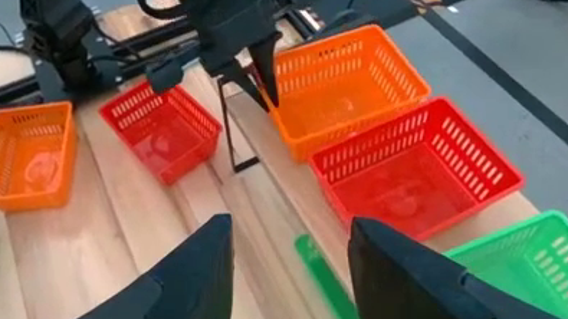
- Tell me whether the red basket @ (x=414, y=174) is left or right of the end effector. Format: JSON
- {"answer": "right"}
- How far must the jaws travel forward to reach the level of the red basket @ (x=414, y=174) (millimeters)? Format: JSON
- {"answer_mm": 351}
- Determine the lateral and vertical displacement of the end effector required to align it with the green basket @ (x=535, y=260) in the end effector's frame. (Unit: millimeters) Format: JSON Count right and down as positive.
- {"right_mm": 247, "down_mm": 185}
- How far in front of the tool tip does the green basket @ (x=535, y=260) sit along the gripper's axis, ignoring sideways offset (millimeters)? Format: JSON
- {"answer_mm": 261}
